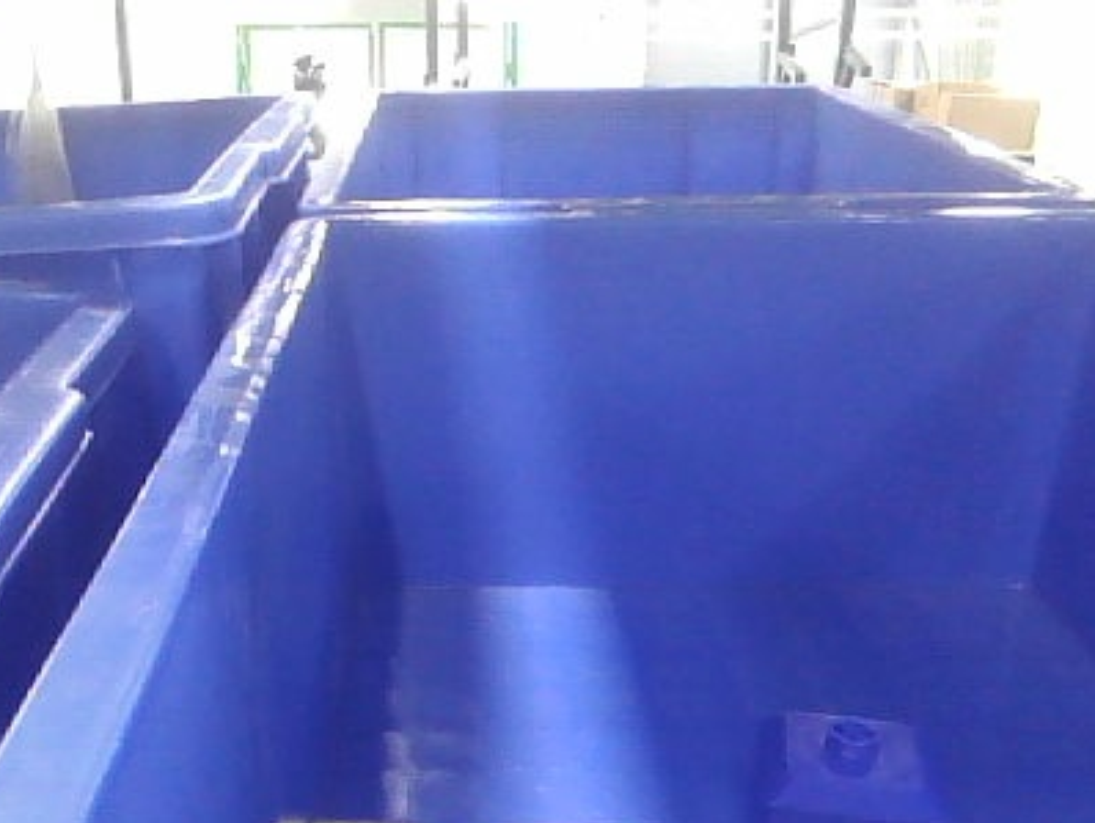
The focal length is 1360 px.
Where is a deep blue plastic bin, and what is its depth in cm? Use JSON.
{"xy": [614, 139], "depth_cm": 96.9}
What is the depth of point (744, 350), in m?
0.57
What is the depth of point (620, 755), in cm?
49.0
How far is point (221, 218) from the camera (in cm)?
46.4
